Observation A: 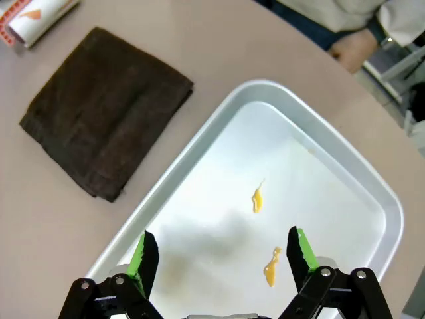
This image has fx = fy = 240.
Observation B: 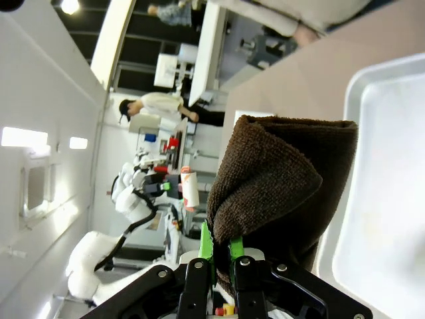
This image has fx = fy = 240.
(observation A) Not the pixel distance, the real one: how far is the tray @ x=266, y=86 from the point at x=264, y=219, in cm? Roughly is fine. 15 cm
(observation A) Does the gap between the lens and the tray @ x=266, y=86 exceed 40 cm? no
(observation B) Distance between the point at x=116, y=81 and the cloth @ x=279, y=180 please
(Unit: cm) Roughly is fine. It's about 587 cm.
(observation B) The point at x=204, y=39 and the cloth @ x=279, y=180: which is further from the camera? The point at x=204, y=39 is the more distant one.
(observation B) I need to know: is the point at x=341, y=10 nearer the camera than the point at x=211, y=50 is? yes
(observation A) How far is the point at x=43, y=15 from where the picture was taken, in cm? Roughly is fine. Around 22 cm.
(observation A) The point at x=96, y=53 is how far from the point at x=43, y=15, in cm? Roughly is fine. The distance is about 11 cm.
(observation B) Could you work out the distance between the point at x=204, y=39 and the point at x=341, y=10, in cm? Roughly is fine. 188 cm
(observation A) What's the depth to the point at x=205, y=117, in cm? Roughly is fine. Estimated at 27 cm.
